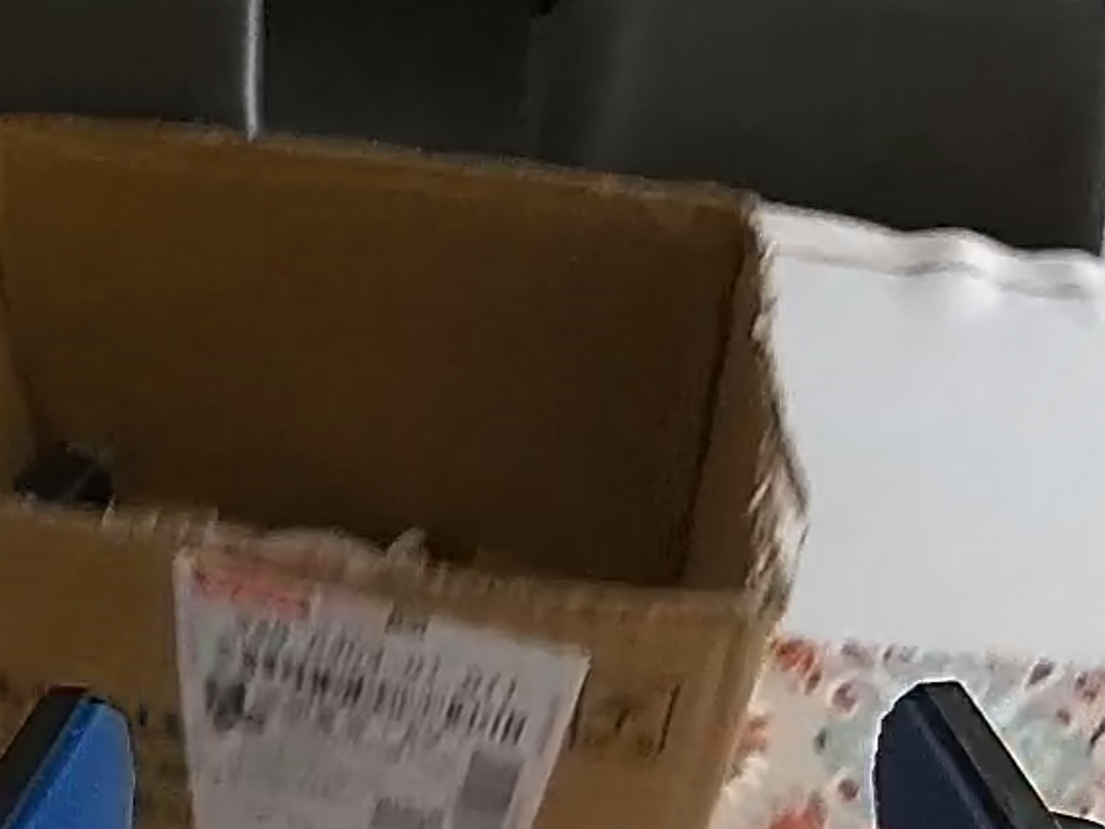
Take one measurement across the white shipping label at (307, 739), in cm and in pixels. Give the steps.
True size ~ 7.7 cm
Edges: (177, 694), (535, 818)
Size in the image = sqrt((535 - 177)**2 + (818 - 694)**2) = 379 px
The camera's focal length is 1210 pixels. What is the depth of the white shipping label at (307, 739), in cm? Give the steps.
Depth = focal length * true size / size in the image = 1210 * 7.7 / 379 = 24.6 cm
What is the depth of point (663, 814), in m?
0.23
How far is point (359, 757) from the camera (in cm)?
23.5
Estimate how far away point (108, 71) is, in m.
0.69
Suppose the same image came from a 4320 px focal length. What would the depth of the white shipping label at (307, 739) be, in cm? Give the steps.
Depth = focal length * true size / size in the image = 4320 * 7.7 / 379 = 87.8 cm
